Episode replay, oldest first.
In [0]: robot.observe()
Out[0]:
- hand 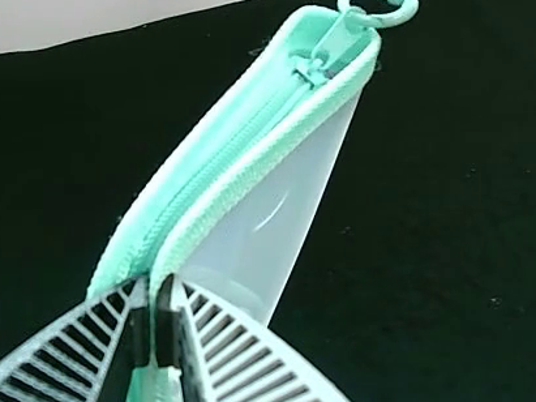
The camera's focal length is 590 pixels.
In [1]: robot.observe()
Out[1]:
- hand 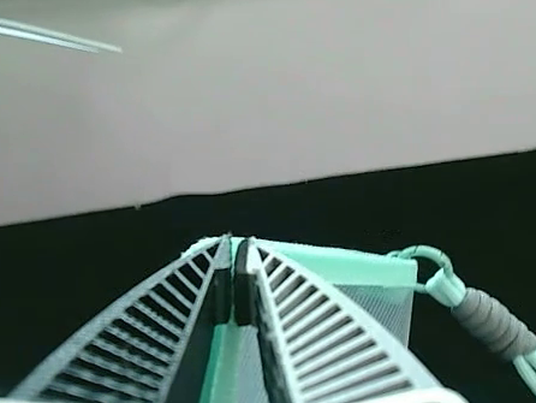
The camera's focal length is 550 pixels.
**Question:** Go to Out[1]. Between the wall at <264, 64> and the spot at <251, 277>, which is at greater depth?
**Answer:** wall at <264, 64>

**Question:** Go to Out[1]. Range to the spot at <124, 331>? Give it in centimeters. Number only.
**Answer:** 10.1

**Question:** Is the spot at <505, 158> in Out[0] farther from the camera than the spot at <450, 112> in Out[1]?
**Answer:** no

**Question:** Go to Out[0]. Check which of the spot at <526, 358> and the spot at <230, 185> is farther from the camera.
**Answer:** spot at <526, 358>

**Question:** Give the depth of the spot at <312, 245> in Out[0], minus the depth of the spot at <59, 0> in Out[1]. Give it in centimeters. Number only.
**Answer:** -13.4

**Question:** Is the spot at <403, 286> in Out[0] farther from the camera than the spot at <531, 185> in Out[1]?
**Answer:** no

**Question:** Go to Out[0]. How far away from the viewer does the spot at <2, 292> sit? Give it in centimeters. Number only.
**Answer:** 37.6

